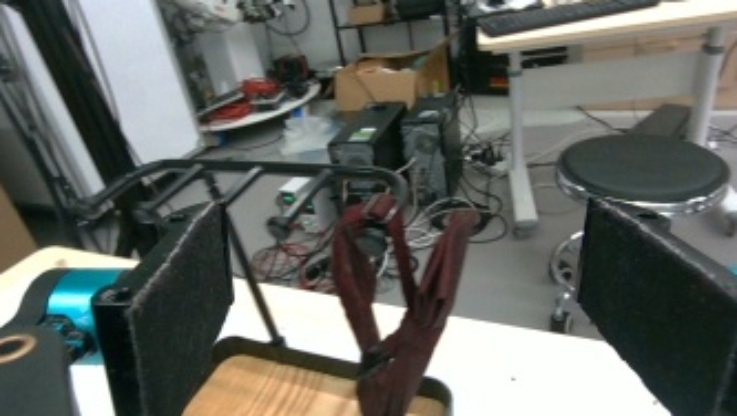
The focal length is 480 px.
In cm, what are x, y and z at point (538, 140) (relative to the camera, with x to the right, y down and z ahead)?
(74.3, -29.5, 212.5)

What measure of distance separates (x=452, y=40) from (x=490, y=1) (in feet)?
3.50

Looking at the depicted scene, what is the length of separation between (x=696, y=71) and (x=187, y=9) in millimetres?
2236

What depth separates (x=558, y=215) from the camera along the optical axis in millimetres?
1621

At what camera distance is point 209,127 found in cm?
267.3

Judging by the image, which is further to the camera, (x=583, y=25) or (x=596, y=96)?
(x=596, y=96)

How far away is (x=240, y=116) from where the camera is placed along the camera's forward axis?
9.035 feet

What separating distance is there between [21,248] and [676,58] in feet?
7.81

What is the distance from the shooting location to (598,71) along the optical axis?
1.59 m

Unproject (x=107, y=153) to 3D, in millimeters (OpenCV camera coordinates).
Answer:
(-711, -148, 1284)

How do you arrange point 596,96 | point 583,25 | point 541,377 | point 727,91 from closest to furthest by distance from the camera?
point 541,377 → point 583,25 → point 596,96 → point 727,91

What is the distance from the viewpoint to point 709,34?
145.5 centimetres

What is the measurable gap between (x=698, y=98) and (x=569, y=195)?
87.0cm

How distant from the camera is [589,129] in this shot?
214.2 centimetres

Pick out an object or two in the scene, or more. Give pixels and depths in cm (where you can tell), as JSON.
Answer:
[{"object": "small rack", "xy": [251, 171], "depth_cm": 26.2}, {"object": "dark red strap", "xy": [399, 310]}]

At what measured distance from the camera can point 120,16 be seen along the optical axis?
77.73 inches

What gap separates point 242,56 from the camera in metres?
2.87

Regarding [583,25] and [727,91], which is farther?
[727,91]
